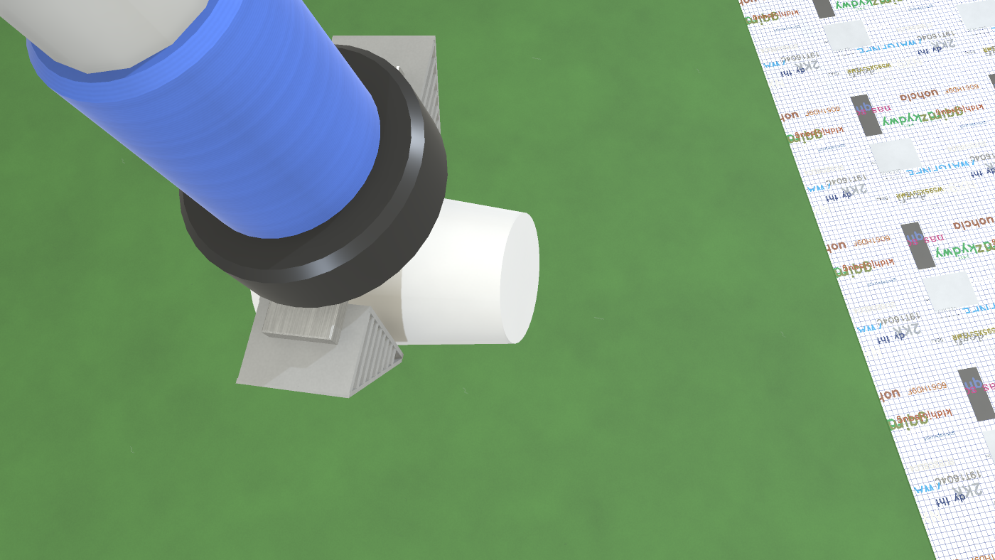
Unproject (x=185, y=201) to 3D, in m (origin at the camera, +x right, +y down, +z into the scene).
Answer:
(-0.092, -0.023, 0.280)

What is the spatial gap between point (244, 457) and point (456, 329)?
32.0cm

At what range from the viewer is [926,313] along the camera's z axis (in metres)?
1.516

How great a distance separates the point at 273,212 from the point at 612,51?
1.714 ft

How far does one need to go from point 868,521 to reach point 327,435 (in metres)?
0.342

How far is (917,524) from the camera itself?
0.585 metres

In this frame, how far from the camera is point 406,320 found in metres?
0.335

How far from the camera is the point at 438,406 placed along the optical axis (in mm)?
615

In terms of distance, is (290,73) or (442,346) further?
(442,346)

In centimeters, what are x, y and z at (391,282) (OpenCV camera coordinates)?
(-3.7, 0.1, 33.0)

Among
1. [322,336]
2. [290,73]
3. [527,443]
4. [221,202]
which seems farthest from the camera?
[527,443]

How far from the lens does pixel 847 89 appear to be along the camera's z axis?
1.685 metres

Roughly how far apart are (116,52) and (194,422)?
457 mm

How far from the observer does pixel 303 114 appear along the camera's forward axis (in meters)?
0.229

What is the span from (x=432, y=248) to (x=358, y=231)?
2.72 inches

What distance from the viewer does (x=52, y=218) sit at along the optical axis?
2.198 ft

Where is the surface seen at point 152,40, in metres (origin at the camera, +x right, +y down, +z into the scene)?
(-0.070, -0.049, 0.193)

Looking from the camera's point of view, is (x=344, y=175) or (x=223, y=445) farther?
(x=223, y=445)

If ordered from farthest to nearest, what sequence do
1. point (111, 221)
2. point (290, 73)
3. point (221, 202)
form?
1. point (111, 221)
2. point (221, 202)
3. point (290, 73)

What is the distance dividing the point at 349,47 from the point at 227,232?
67mm

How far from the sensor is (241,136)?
0.718 feet

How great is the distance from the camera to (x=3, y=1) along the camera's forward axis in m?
0.177

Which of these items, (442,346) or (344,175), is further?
(442,346)
